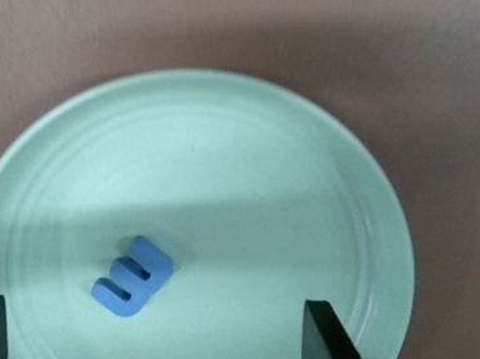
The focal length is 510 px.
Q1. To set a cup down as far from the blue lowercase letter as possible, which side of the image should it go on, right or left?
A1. Right.

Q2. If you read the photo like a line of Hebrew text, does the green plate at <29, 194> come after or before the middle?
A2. After.

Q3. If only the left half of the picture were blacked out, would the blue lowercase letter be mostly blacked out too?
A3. Yes.

